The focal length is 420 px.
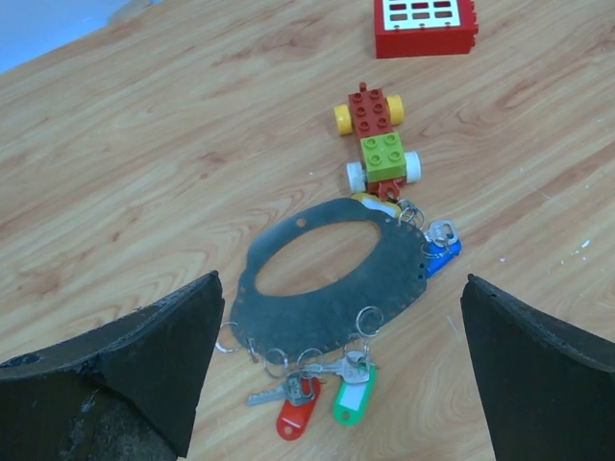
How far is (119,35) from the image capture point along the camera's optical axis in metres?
0.499

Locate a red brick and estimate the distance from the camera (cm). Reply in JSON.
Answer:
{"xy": [425, 24], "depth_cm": 39.3}

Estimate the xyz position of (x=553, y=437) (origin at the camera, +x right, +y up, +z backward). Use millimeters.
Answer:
(51, -43, -81)

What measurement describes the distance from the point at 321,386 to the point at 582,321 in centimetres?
20.7

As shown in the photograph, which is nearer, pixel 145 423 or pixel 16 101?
pixel 145 423

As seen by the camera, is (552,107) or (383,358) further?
(552,107)

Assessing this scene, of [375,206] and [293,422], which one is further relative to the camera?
[375,206]

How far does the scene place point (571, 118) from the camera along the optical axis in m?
0.366

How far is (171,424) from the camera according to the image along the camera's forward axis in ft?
0.357

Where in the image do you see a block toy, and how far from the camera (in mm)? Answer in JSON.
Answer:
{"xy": [378, 144], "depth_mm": 333}

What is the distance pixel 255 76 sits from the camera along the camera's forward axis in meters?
0.443

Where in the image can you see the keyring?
(392, 279)

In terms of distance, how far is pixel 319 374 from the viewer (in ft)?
1.039

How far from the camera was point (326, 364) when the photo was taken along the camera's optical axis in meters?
0.318

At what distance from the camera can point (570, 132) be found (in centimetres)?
36.1

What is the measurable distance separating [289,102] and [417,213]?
0.175m

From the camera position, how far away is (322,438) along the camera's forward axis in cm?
30.0

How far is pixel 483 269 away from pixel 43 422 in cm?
32.0

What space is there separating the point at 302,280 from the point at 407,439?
14.4 cm

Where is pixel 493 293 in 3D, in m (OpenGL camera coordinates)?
(0.056, -0.019, -0.120)
